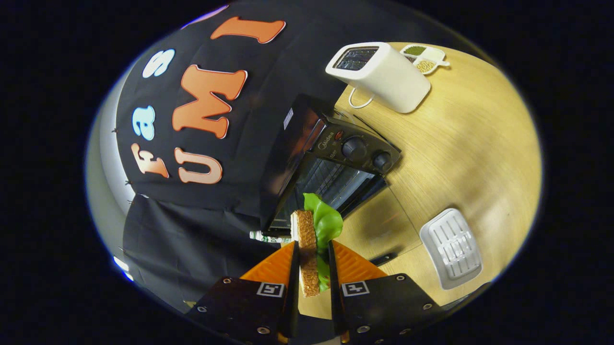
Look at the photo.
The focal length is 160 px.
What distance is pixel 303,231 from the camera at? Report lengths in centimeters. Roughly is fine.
~14 centimeters
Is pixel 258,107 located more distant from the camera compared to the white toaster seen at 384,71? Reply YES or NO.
YES
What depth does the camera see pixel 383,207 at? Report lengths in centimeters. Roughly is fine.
~30 centimeters
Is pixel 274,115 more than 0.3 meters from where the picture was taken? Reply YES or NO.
YES
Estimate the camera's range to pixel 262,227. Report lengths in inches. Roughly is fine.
~14 inches
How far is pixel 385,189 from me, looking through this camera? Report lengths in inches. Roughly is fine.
~12 inches
